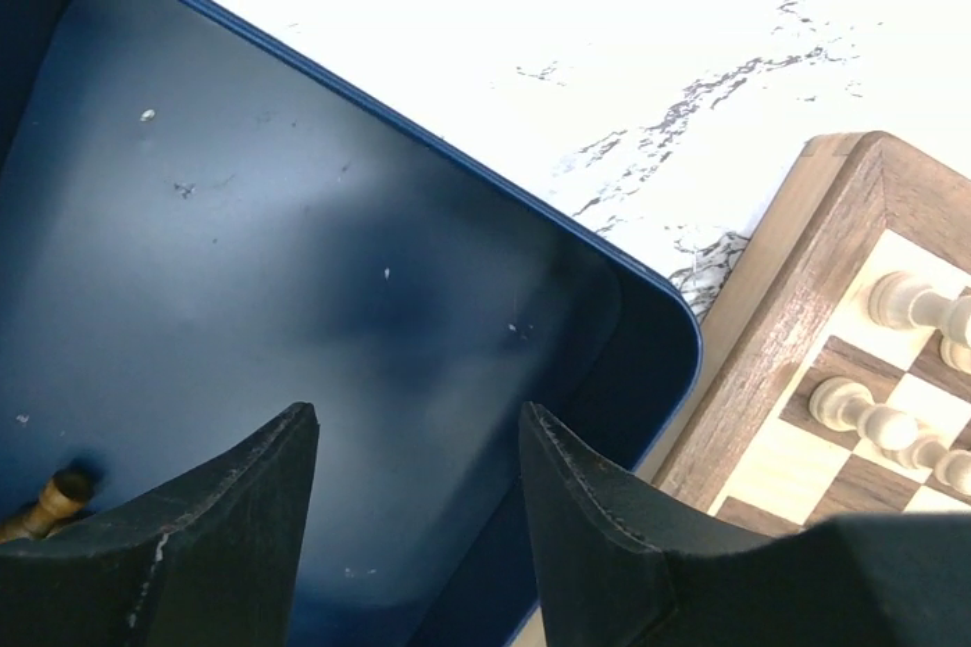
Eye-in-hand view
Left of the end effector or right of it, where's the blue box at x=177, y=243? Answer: My answer: left.
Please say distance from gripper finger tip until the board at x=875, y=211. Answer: About 14.2 cm from the board at x=875, y=211.
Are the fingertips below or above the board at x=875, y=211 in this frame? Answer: The fingertips appear below the board at x=875, y=211 in the frame.
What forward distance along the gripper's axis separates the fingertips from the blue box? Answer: 5.6 cm in the pointing direction.
